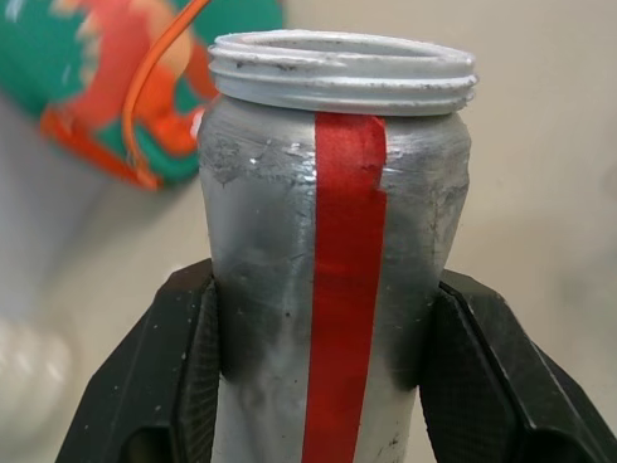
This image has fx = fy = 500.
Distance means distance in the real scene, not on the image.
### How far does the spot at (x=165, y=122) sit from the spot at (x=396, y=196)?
14.5 in

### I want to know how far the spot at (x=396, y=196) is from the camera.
2.7 in

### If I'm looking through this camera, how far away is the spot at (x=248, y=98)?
2.8 in

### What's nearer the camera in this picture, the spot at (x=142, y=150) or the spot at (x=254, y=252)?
the spot at (x=254, y=252)

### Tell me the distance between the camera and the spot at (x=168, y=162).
16.3 in

